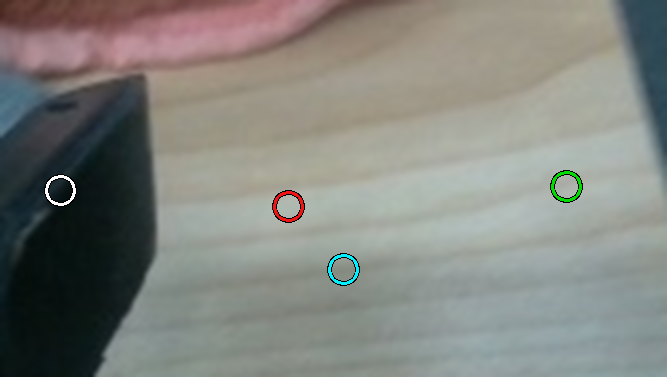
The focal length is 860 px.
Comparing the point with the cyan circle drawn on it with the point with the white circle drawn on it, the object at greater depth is the point with the cyan circle drawn on it.
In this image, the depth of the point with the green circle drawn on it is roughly 144 mm.
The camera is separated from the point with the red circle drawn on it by 142 mm.
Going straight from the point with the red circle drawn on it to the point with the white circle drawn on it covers 67 mm.
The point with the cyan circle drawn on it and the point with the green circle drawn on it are 41 mm apart.
